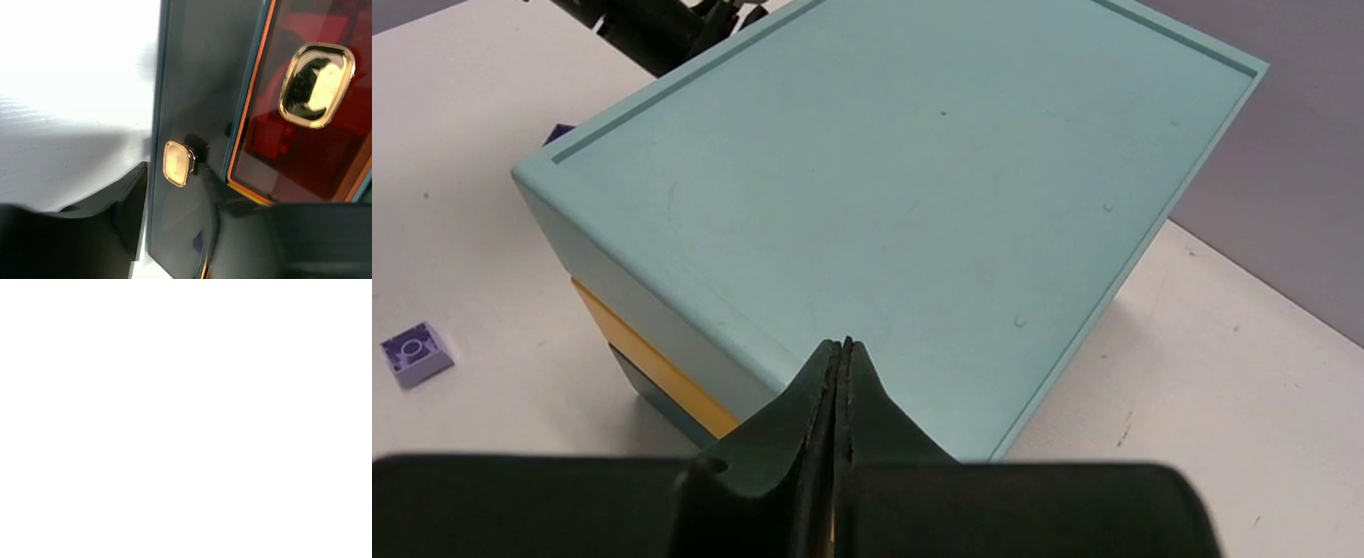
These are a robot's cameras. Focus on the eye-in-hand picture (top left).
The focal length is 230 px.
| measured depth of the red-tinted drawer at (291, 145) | 135 millimetres |
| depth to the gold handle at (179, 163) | 185 millimetres |
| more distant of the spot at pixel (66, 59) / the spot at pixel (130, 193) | the spot at pixel (66, 59) |
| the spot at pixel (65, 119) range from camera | 148 millimetres |
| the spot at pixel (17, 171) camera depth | 138 millimetres |
